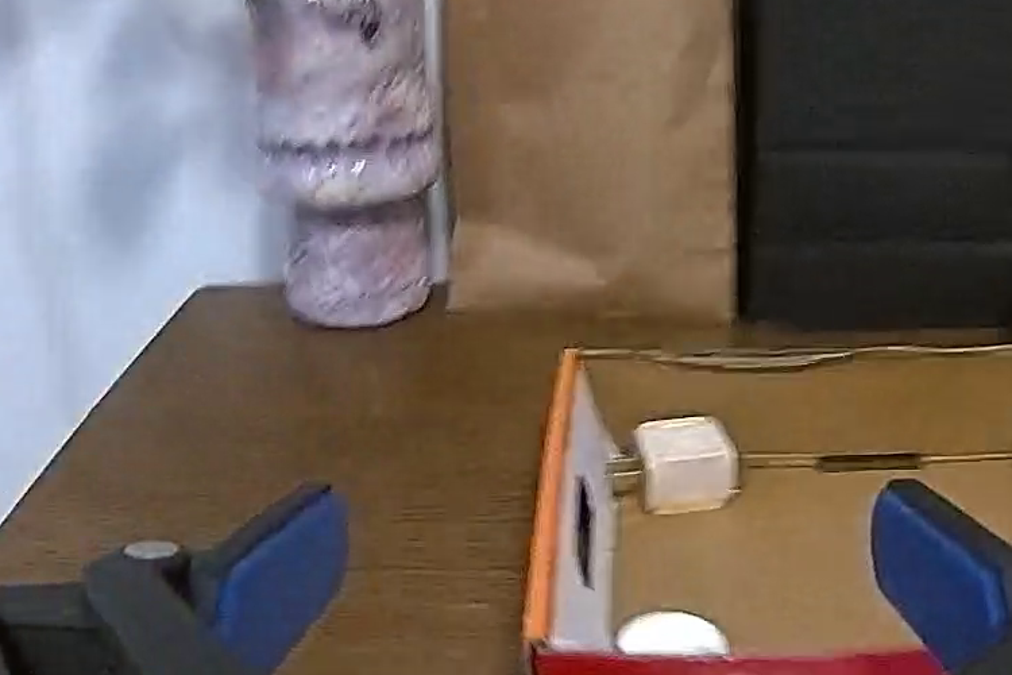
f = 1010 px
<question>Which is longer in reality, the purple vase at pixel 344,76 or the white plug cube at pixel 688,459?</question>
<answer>purple vase</answer>
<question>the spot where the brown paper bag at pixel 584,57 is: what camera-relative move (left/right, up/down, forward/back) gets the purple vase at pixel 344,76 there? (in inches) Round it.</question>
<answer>right by 6, up by 1, forward by 2</answer>
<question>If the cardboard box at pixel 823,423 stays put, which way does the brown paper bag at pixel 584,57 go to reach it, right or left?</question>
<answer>right</answer>
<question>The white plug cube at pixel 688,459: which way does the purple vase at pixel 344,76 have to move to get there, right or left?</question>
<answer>right</answer>
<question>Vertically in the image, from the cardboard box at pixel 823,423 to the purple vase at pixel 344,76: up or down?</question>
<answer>up</answer>
